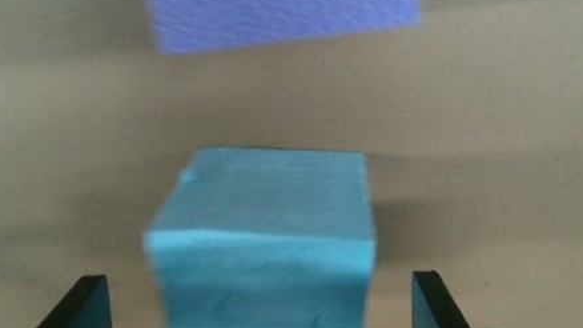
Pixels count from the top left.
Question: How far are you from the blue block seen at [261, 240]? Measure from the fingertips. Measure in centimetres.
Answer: 4.3

